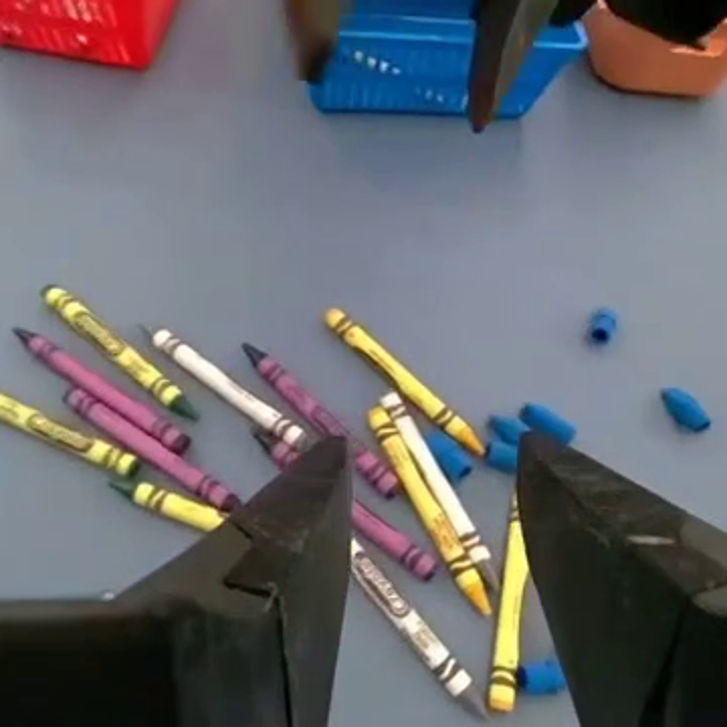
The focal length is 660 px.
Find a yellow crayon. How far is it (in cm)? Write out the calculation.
Pixel: (433, 515)
Edges: (372, 411), (488, 614)
Apparent size = √((488 − 372)² + (614 − 411)²) = 234 px
Actual size ≈ 9.1 cm
Depth = focal length × actual size ÷ apparent size = 660 × 9.1 ÷ 234 = 25.7 cm
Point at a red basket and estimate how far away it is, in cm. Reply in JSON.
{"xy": [104, 31], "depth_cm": 34.0}
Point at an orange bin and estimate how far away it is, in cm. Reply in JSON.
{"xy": [639, 61], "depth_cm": 38.5}
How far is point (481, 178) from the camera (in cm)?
35.9
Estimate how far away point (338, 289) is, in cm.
31.1
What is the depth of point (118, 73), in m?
0.366
